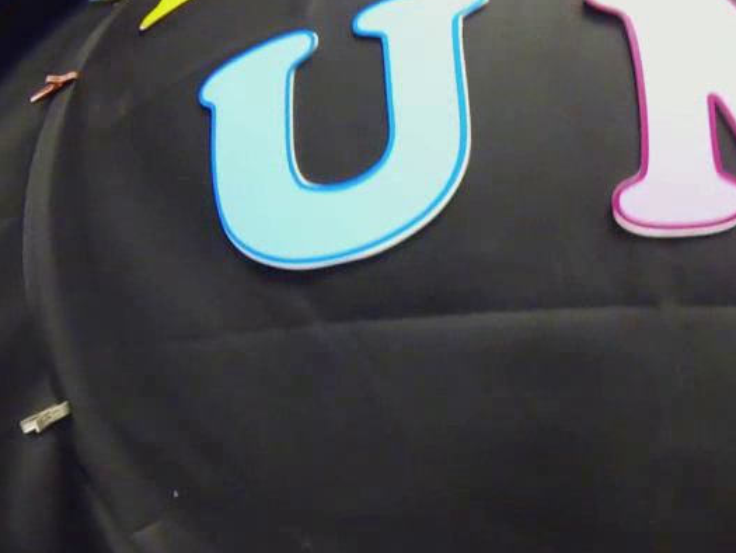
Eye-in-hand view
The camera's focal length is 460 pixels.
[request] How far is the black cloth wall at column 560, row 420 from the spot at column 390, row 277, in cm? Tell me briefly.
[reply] Around 21.3 centimetres, point to point.
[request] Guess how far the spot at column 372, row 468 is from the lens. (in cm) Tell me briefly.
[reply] 45.4 centimetres.
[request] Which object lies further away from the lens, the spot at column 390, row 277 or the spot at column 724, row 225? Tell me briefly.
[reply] It's the spot at column 390, row 277.
